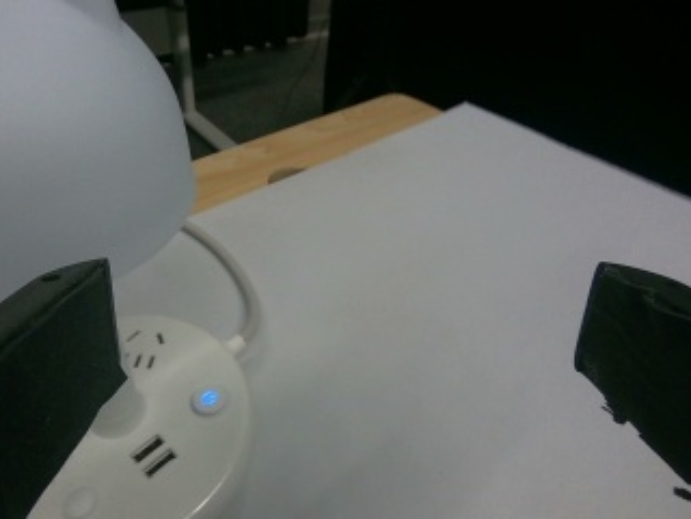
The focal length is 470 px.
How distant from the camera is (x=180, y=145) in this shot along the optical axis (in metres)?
0.119

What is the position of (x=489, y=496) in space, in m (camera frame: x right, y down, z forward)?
(0.066, 0.110, 0.224)

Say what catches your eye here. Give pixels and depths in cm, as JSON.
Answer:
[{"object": "small blue light", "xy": [208, 401], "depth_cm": 20.5}]

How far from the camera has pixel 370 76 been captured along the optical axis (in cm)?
118.9

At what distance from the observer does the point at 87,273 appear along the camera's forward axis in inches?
3.09

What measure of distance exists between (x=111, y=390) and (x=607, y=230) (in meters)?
0.414

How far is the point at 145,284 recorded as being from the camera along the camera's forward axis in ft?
0.951

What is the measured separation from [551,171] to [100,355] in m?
0.467

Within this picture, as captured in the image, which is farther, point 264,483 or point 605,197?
point 605,197

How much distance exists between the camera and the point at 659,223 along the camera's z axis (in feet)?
1.385

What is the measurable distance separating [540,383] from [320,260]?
15.5cm

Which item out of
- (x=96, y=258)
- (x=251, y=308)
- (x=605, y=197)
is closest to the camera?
(x=96, y=258)

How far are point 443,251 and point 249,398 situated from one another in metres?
0.198

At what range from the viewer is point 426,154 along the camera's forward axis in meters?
0.465

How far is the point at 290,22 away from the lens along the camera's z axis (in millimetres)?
2212

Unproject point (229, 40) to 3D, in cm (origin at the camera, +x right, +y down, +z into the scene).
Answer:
(-51.8, -98.2, 204.2)

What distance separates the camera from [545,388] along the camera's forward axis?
0.275 metres

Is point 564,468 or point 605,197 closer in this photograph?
point 564,468
